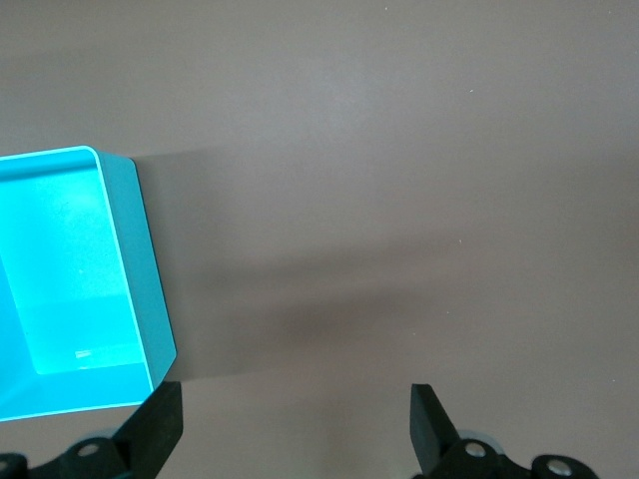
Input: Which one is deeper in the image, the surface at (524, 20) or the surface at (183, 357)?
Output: the surface at (183, 357)
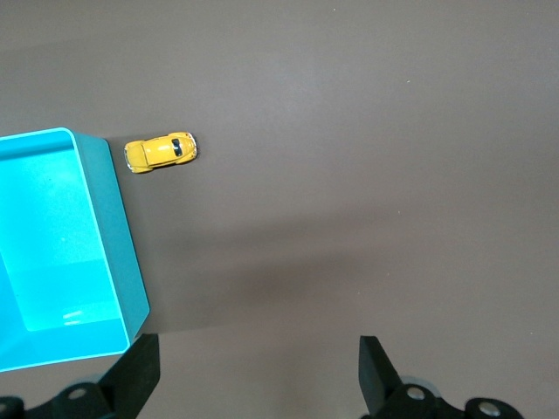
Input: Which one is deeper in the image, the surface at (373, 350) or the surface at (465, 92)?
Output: the surface at (465, 92)
